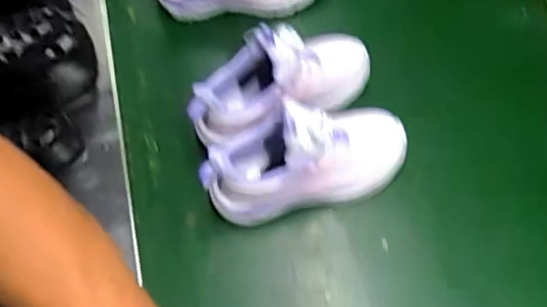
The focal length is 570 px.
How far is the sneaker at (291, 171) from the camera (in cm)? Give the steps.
Edges: (200, 181), (405, 129)
Actual size across the line of sight ~ 21.6 cm
Size in the image = sqrt((405 - 200)**2 + (181 - 129)**2) = 211 px
Distance from the camera = focal length * actual size / size in the image = 570 * 21.6 / 211 = 58.4 cm
